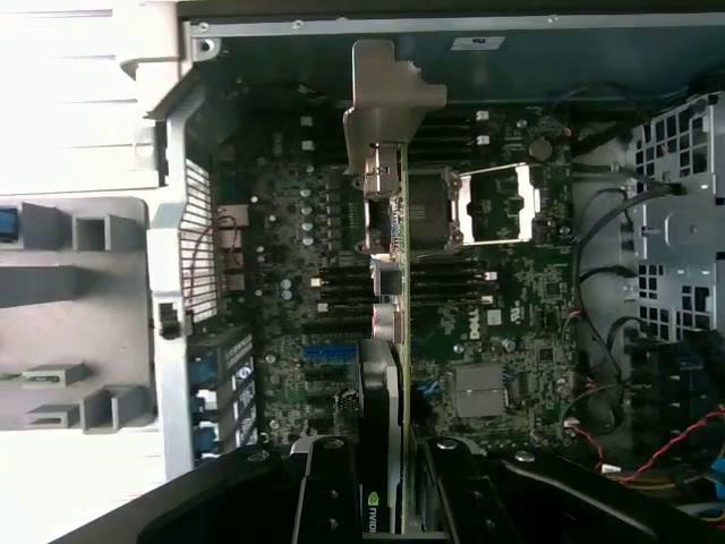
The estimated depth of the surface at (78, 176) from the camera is 40.3 cm.
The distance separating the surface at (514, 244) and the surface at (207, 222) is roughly 26.1 cm.
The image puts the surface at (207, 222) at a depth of 34.1 cm.
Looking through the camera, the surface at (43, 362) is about 40.0 cm away.
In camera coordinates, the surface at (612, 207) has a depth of 40.7 cm.
